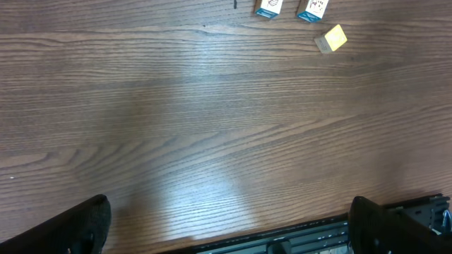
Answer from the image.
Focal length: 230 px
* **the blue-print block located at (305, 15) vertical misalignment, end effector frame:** 7.3 centimetres up
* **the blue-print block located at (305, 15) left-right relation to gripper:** Right
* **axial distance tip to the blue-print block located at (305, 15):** 31.7 centimetres
